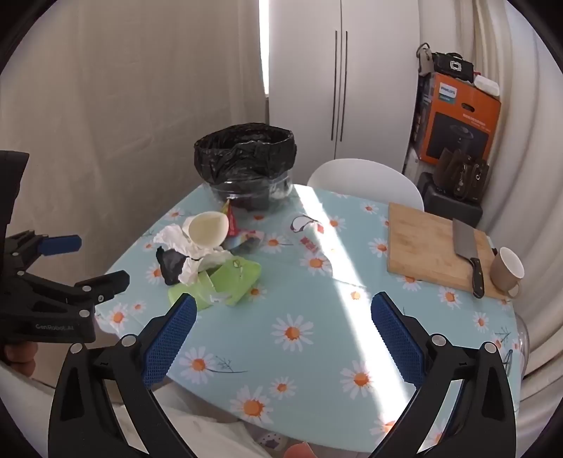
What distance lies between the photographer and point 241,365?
275 millimetres

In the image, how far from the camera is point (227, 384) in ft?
0.819

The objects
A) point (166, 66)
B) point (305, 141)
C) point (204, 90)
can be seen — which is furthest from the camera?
point (305, 141)

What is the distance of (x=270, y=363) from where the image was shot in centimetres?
27.7

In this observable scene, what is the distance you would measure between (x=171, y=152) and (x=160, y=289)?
606 millimetres

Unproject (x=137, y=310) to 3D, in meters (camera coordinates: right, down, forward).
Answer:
(-0.274, 0.147, 0.332)

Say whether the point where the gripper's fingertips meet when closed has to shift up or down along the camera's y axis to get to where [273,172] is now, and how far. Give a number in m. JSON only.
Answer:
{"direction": "up", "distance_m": 0.169}

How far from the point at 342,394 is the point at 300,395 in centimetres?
5.9

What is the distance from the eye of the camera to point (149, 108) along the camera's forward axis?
569mm

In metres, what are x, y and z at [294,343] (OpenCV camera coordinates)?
(0.021, 0.166, 0.302)

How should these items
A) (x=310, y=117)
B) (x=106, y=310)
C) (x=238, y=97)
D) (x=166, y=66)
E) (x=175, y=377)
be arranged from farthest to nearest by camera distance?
1. (x=310, y=117)
2. (x=238, y=97)
3. (x=166, y=66)
4. (x=106, y=310)
5. (x=175, y=377)

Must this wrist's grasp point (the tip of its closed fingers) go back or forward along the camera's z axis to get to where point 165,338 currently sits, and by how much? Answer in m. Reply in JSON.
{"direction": "back", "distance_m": 0.053}

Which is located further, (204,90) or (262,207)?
(204,90)

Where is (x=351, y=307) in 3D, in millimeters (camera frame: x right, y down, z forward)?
(122, 125, 345)

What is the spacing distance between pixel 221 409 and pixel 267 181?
430mm

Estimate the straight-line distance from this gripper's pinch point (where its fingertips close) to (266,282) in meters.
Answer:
0.268

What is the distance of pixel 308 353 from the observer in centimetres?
28.9

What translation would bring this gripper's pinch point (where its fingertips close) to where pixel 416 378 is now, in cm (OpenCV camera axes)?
(5.1, 1.9, -7.2)

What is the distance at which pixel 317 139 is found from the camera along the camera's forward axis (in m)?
1.400

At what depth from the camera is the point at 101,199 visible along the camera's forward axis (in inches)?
19.83

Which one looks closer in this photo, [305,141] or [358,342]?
[358,342]

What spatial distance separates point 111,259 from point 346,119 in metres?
1.468

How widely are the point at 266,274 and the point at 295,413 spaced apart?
0.828 ft

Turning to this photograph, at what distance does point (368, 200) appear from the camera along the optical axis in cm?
59.2

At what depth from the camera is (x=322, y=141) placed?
1.394 metres

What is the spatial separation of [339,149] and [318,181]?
86.2 centimetres

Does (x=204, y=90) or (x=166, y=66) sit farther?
(x=204, y=90)
